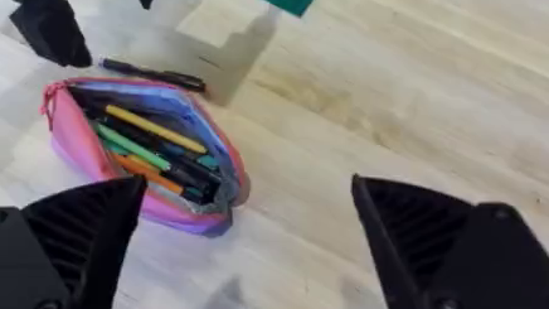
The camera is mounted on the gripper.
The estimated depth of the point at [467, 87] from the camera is 56.9 centimetres.
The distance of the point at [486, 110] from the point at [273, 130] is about 25.3 centimetres.
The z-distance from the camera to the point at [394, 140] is 53.8 centimetres.
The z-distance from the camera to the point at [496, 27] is 60.2 centimetres.
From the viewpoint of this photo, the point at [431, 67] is 57.5 centimetres away.
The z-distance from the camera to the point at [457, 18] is 60.3 centimetres.
